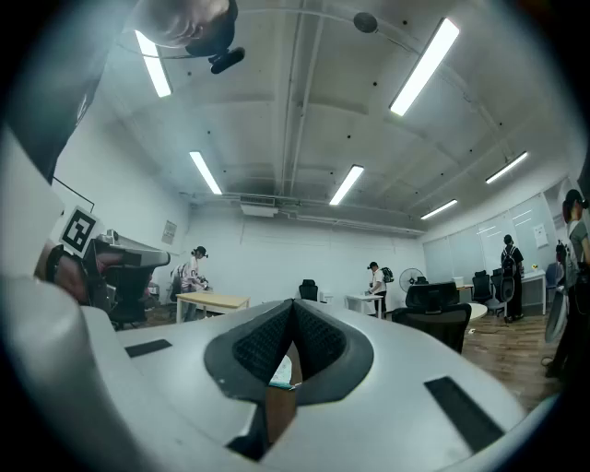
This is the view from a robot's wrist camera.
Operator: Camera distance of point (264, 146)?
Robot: 248 cm.
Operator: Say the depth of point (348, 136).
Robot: 231 cm.
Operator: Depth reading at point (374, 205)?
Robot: 456 cm.
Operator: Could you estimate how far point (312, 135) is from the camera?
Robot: 233 cm.
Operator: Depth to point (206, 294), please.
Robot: 215 cm.
